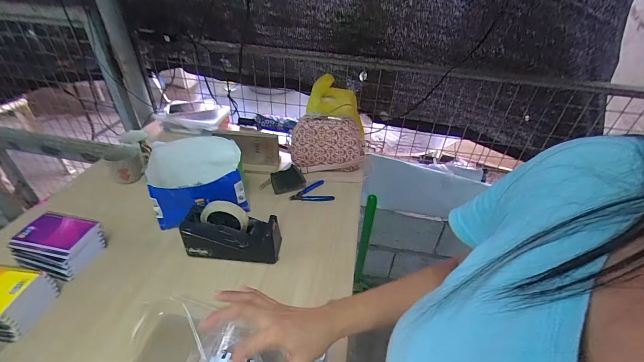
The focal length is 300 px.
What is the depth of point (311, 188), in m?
0.868
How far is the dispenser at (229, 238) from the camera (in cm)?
67.0
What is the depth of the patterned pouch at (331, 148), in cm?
95.5
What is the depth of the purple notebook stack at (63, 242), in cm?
64.2
